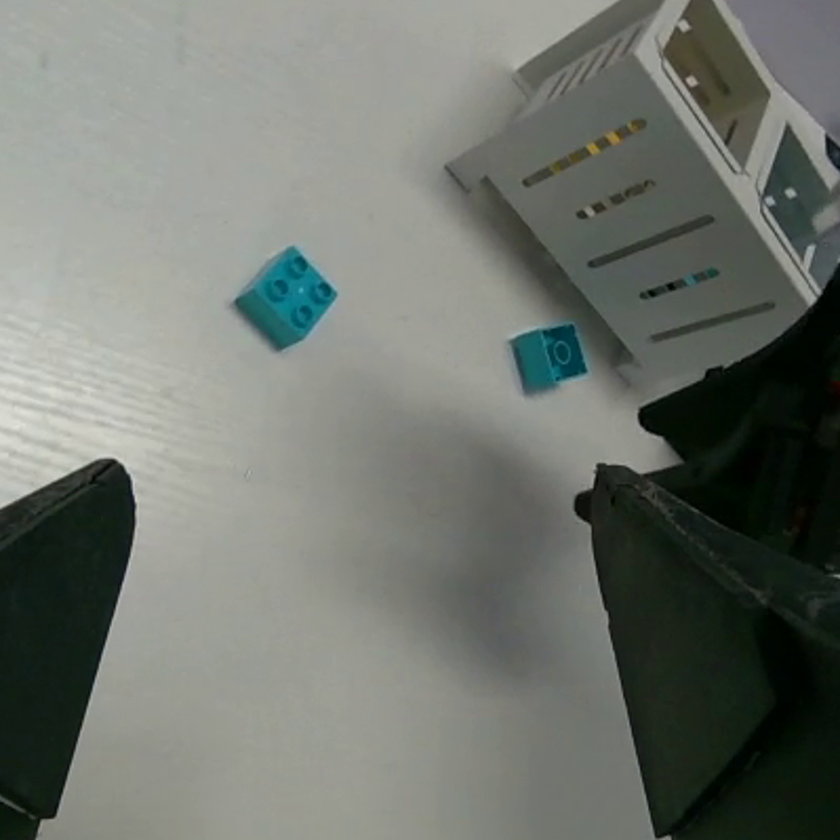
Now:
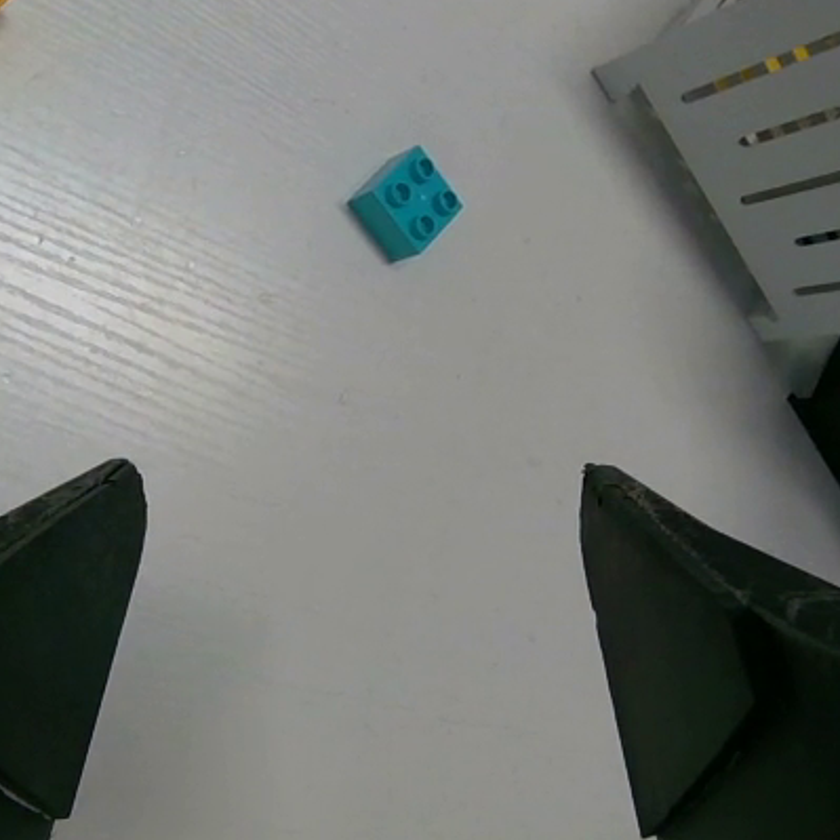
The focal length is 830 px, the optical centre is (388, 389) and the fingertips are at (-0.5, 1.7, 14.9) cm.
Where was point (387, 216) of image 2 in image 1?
[270, 309]
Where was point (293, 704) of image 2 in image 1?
[225, 760]
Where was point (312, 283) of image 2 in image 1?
[208, 374]
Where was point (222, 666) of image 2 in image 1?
[154, 730]
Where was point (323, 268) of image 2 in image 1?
[216, 360]
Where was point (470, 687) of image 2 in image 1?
[395, 729]
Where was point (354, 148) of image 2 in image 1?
[236, 253]
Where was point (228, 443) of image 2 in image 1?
[144, 526]
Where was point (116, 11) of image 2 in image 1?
[11, 157]
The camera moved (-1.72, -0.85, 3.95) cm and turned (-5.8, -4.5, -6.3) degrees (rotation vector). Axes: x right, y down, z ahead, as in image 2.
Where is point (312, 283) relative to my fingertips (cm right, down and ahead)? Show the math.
Match in image 1: (208, 374)
Lens distortion: small
Corrected for the turn = (208, 374) rotated by (5.8, 4.5, 6.3) degrees = (281, 274)
Disparity in x = 281 - 312 = -31 px
Pixels from centre = 281 - 388 = -107 px
Depth = (focal length * move right - pixels from centre * move ahead) / disparity = (830 * (-1.72) - (-107) * 3.95) / (-31) = (-1427.6 - (-422.65)) / (-31) = -1004.95 / (-31) = 32.4 cm
Right of the camera = (x - centre x) * depth / focal length = (312 - 388) * 32.4 / 830 = -3.0 cm
Down from the camera = (y - centre y) * depth / focal length = (283 - 389) * 32.4 / 830 = -4.1 cm
From the fingertips = (right, down, depth) - fingertips = (-3.0, -4.1, 32.4) - (-0.5, 1.7, 14.9) = (-2.5, -5.8, 17.5) cm
Between the fingers? no
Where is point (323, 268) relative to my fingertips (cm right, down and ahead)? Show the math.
Match in image 1: (216, 360)
Lens distortion: small
Corrected for the turn = (216, 360) rotated by (5.8, 4.5, 6.3) degrees = (290, 261)
Disparity in x = 290 - 323 = -33 px
Pixels from centre = 290 - 388 = -98 px
Depth = (focal length * move right - pixels from centre * move ahead) / disparity = (830 * (-1.72) - (-98) * 3.95) / (-33) = (-1427.6 - (-387.1)) / (-33) = -1040.5 / (-33) = 31.5 cm
Right of the camera = (x - centre x) * depth / focal length = (323 - 388) * 31.5 / 830 = -2.5 cm
Down from the camera = (y - centre y) * depth / focal length = (268 - 389) * 31.5 / 830 = -4.6 cm
From the fingertips = (right, down, depth) - fingertips = (-2.5, -4.6, 31.5) - (-0.5, 1.7, 14.9) = (-2.0, -6.3, 16.6) cm
Between the fingers? no
